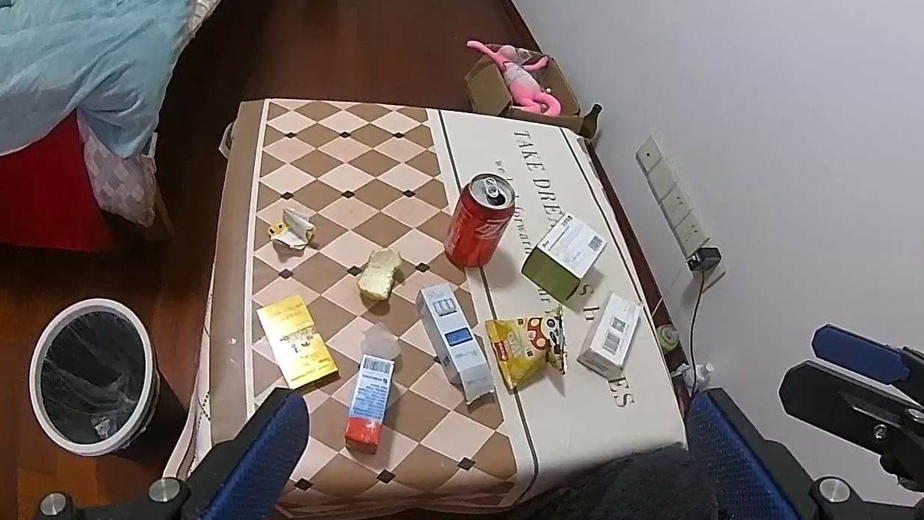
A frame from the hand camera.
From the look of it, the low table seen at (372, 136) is 66.7 centimetres from the camera.
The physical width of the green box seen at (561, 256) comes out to 7.1 centimetres.
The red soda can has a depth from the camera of 52.2 centimetres.
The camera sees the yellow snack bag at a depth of 50.3 centimetres.
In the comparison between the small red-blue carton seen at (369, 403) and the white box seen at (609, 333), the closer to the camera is the small red-blue carton.
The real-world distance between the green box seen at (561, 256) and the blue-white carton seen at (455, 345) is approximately 17.4 centimetres.
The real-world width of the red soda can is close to 6.2 centimetres.
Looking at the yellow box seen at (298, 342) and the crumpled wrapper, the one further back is the crumpled wrapper.
